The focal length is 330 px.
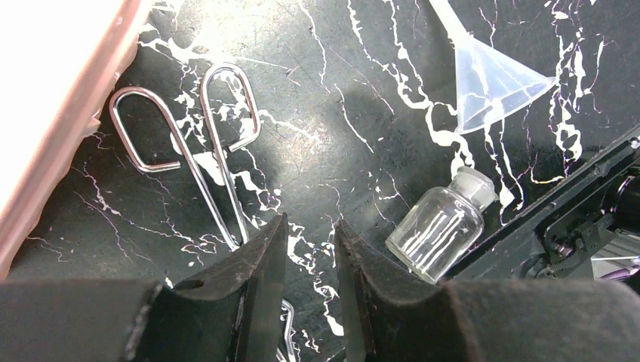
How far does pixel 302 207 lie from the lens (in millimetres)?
221

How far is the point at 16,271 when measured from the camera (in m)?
0.180

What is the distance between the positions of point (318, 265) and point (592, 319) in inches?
8.38

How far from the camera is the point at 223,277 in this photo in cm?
8.1

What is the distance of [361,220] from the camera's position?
23.8cm

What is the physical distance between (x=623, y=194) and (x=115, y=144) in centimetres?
41.5

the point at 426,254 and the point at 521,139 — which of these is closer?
the point at 426,254

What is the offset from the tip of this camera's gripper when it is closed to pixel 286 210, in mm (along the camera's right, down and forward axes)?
(-17, -1, 69)

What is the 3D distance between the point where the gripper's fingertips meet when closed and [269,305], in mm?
60

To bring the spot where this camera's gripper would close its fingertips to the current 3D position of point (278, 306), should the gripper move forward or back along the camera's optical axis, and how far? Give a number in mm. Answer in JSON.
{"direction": "back", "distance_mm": 34}

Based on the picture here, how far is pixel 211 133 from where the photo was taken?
18.9 cm

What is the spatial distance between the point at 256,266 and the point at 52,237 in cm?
16.2

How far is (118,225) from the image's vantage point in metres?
0.190

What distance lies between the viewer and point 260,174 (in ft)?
0.679

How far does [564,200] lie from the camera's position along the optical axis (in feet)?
0.982

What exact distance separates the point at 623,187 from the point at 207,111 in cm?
37.0

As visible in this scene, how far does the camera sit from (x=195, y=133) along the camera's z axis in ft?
0.622

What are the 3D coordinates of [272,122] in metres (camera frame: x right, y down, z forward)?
(-0.025, -0.038, 0.201)

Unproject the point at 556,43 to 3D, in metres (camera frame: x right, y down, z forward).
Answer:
(0.187, -0.109, 0.248)

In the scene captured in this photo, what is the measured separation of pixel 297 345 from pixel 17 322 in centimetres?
24.6

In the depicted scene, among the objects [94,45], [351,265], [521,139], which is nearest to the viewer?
[351,265]

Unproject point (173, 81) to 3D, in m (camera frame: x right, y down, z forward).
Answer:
(-0.077, -0.057, 0.179)

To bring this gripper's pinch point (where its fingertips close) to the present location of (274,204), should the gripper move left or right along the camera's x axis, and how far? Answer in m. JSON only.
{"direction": "left", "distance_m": 0.024}

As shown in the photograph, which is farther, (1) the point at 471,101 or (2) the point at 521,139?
(2) the point at 521,139

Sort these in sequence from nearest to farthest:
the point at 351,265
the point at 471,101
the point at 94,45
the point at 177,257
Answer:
the point at 351,265, the point at 94,45, the point at 177,257, the point at 471,101

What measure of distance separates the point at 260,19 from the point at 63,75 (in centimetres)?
10.3
